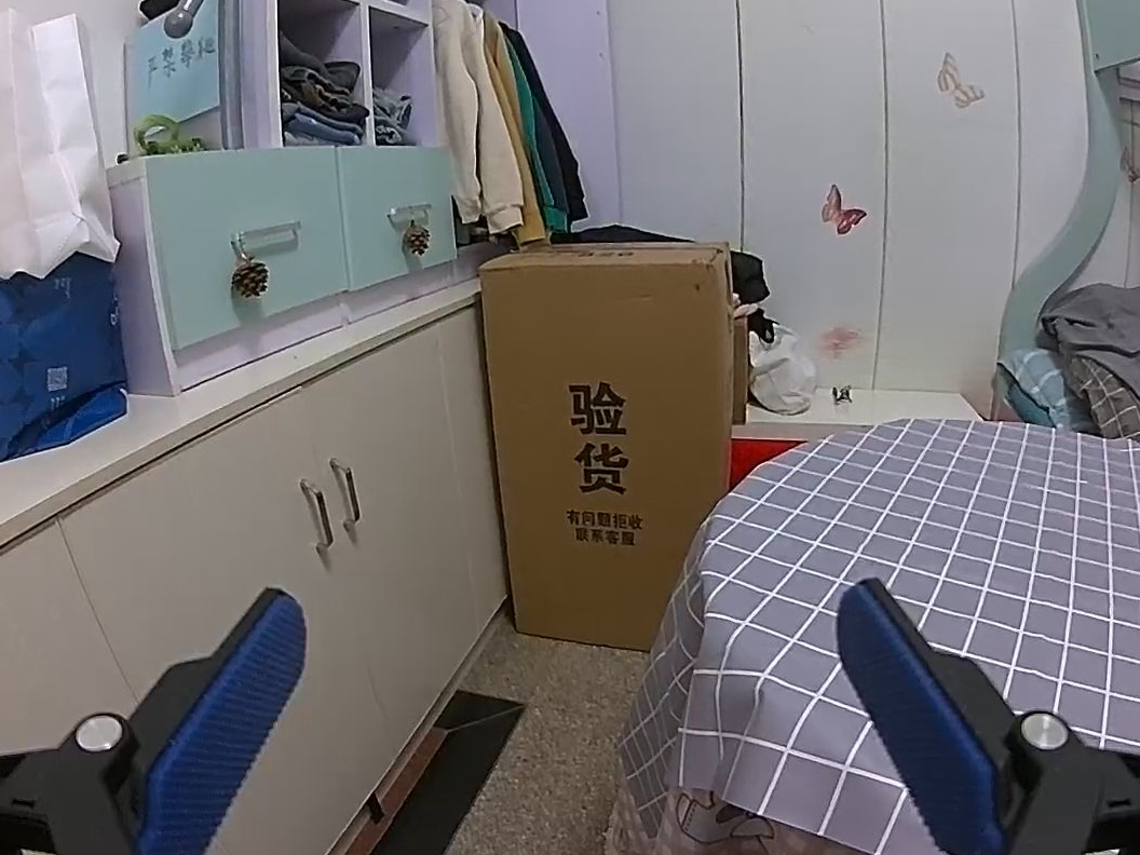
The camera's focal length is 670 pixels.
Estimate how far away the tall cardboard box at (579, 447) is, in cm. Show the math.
Real span ≈ 44.9 cm
Edges: (494, 450), (728, 442)
Span in pixels = √((728 - 494)² + (450 - 442)²) = 234 px
Distance from the camera = focal length × real span / span in pixels = 670 × 44.9 / 234 = 128.6 cm
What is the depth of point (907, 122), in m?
1.46
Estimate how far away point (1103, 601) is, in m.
0.33
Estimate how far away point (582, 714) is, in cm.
118.3
